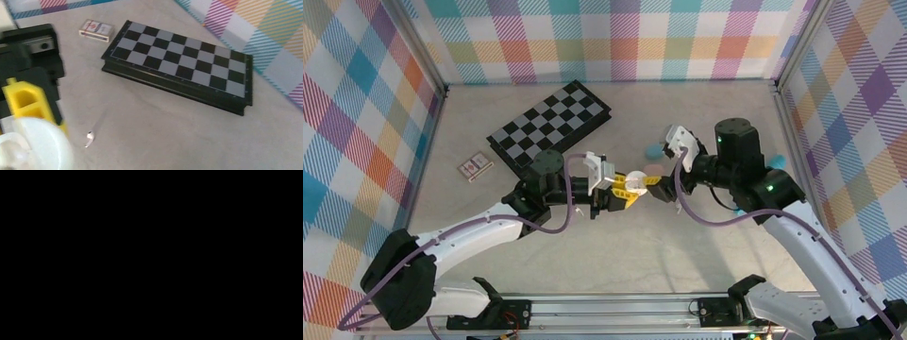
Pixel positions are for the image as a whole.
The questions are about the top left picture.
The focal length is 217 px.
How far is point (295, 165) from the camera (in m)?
0.43
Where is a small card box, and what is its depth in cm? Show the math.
Pixel: (97, 29)
Edges: (81, 26), (112, 34)
Size in the image = √((112 − 81)² + (34 − 26)²) = 32 px
Real size ≈ 9.2 cm
Depth = focal length × real size ÷ size in the image = 217 × 9.2 ÷ 32 = 62.4 cm
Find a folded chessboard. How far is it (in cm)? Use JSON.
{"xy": [179, 66], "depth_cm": 51.9}
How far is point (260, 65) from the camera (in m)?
0.61
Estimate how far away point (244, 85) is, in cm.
49.8
